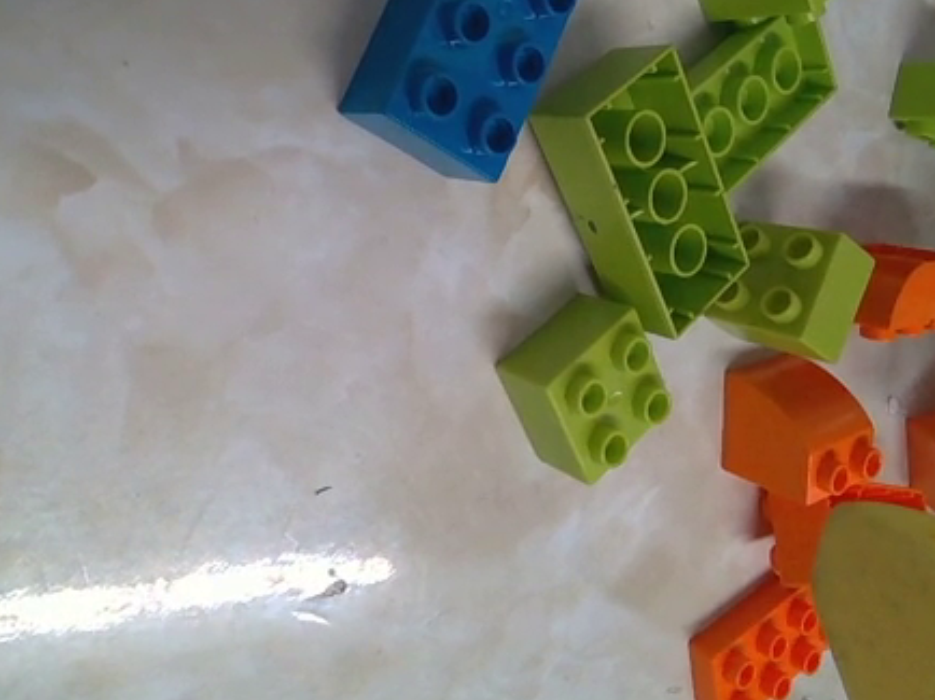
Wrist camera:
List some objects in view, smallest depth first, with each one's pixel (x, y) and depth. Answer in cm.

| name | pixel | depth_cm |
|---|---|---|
| lime green toy brick | [623, 143] | 19.1 |
| lime green toy brick | [587, 384] | 19.2 |
| lime green toy brick | [800, 294] | 22.4 |
| lime green toy brick | [763, 82] | 22.6 |
| orange toy brick | [793, 431] | 23.6 |

